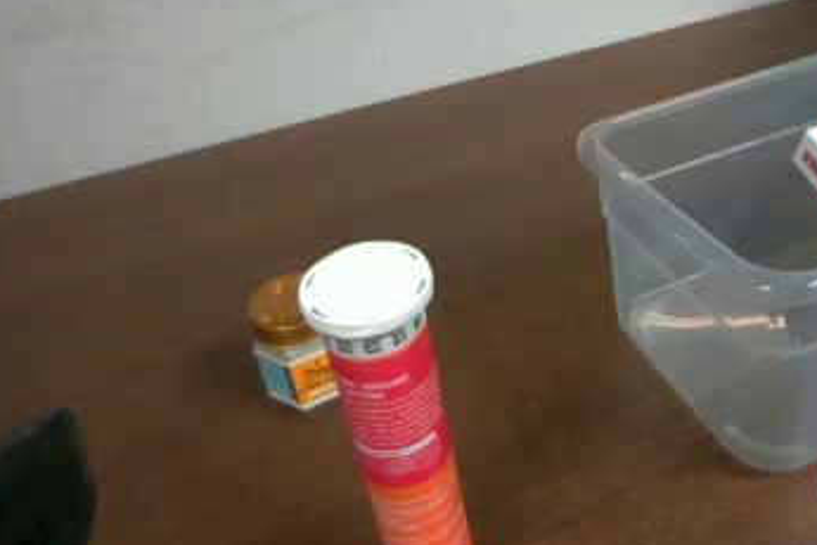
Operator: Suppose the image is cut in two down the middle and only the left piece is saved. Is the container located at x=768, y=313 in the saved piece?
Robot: no
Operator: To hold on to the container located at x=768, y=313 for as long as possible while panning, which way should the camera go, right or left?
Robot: right
